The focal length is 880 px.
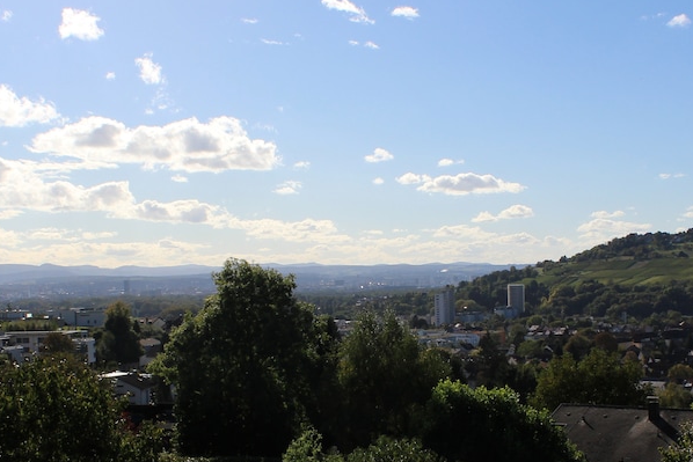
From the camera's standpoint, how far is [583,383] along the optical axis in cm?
4367

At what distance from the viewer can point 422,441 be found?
93.0 feet

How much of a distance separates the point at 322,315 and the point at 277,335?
6.17 metres

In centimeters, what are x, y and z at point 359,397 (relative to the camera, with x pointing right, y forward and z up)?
(54, 3526, -680)

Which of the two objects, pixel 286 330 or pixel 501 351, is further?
pixel 501 351

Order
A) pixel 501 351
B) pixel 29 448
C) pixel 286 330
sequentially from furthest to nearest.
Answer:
pixel 501 351, pixel 286 330, pixel 29 448

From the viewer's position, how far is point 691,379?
7668cm

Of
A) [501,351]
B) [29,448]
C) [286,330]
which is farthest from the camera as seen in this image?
[501,351]

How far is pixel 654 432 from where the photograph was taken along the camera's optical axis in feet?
105

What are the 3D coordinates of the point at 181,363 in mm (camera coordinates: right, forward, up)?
(-5900, 31284, -4754)

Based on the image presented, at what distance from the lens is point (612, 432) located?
33.3 meters

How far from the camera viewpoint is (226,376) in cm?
3019

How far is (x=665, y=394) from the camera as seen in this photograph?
6165 centimetres

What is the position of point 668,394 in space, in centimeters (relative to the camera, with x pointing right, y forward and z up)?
(2296, 6146, -1167)

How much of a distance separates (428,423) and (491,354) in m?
30.9

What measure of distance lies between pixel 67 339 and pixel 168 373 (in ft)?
115

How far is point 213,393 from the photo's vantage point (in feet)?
99.4

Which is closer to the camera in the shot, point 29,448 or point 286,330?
point 29,448

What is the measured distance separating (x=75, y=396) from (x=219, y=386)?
17.5 meters

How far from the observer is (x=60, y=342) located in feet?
195

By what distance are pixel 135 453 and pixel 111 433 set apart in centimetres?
46

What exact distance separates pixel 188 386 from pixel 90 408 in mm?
18097
